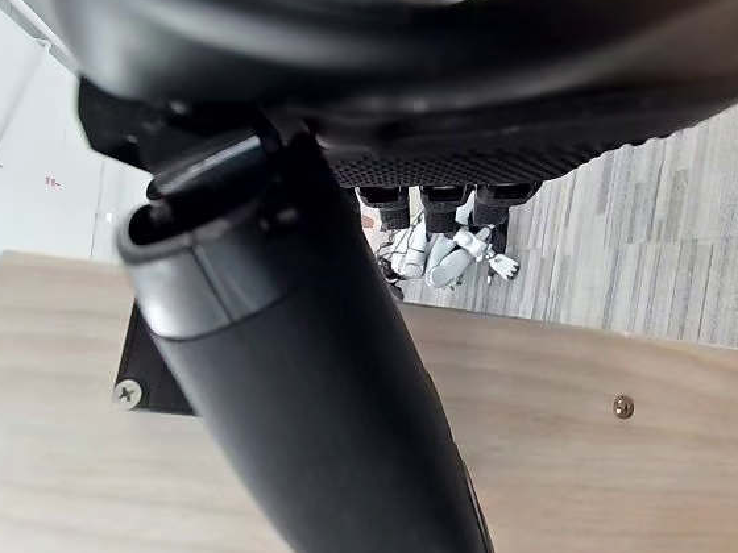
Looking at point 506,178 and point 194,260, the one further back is point 506,178.
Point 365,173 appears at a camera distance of eight centimetres.
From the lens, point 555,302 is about one hundred eighteen centimetres away.
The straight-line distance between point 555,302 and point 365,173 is one hundred twenty-three centimetres.
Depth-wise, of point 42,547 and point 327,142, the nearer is point 327,142.
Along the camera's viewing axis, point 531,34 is four centimetres out.
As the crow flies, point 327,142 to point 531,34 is three centimetres.
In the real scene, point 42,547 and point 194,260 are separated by twenty centimetres, point to point.
